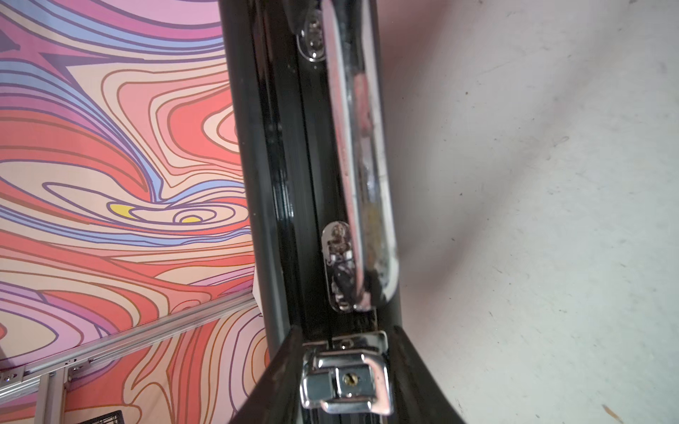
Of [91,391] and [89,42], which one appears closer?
[89,42]

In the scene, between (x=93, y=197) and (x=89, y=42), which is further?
(x=93, y=197)

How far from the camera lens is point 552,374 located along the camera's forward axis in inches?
6.24

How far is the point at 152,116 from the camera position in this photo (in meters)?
0.37

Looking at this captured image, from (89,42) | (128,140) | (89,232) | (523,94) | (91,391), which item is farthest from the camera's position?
(91,391)

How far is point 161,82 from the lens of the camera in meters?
0.35

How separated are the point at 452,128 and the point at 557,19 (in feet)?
0.25

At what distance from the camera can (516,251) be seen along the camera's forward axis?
0.543 feet

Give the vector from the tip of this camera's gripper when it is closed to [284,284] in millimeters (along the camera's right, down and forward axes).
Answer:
(-23, -22, 1)

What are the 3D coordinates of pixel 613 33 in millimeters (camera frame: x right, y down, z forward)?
(139, -84, 120)

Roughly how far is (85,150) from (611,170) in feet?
1.85

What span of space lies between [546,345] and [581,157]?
0.381 ft

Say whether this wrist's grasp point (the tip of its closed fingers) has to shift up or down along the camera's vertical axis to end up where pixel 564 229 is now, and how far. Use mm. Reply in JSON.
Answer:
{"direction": "up", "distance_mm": 39}

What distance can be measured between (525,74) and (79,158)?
534 mm

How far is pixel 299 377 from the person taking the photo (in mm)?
85

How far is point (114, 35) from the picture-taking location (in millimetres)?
302

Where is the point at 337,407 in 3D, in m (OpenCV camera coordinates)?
(-0.001, 0.062, 0.080)

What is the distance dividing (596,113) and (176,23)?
1.499ft

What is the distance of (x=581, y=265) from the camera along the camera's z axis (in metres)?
0.14

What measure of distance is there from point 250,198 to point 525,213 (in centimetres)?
17.2

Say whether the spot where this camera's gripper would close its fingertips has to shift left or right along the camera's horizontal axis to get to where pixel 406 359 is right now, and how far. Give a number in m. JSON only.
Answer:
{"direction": "right", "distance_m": 0.020}

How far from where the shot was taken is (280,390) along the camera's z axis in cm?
6.6

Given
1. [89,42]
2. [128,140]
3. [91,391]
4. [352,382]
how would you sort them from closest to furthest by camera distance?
[352,382] < [89,42] < [128,140] < [91,391]

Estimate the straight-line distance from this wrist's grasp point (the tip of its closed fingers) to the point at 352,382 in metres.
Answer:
0.02

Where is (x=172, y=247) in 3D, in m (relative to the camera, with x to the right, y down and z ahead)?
(-0.354, 0.076, 0.500)

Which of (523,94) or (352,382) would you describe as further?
(523,94)

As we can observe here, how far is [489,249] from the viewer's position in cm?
17.8
